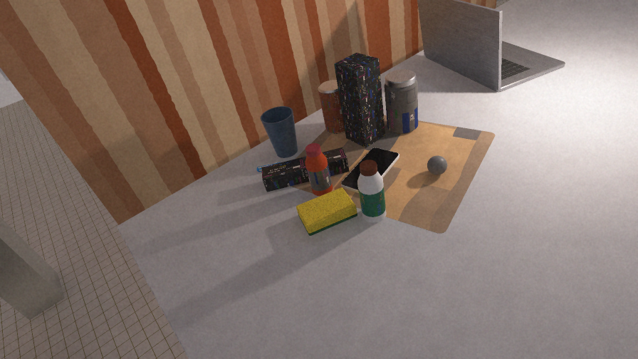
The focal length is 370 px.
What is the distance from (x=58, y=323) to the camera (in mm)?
1588

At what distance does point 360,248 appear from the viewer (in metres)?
0.66

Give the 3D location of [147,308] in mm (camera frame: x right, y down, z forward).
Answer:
(-720, 541, 1563)

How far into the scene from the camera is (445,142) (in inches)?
33.36

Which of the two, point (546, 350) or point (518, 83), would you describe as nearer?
point (546, 350)

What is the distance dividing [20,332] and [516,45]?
2.22m

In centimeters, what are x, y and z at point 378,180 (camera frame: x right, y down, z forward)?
(10.4, 0.2, 64.7)

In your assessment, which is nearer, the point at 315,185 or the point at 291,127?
the point at 315,185

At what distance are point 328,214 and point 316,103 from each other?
29.96 inches

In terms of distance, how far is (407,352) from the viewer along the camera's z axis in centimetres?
50.6

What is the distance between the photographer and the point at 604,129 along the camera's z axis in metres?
0.78

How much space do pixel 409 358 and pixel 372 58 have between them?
58.0 centimetres

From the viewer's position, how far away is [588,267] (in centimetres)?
55.2

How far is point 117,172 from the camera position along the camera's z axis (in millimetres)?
1020

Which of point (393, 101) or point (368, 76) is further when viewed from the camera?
point (393, 101)

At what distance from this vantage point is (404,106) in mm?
851

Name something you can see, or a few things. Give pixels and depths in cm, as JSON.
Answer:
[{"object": "cup", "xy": [280, 130], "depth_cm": 85.9}, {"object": "can", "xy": [331, 107], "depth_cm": 90.7}, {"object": "box", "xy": [361, 98], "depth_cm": 80.8}]

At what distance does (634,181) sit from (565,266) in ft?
0.82
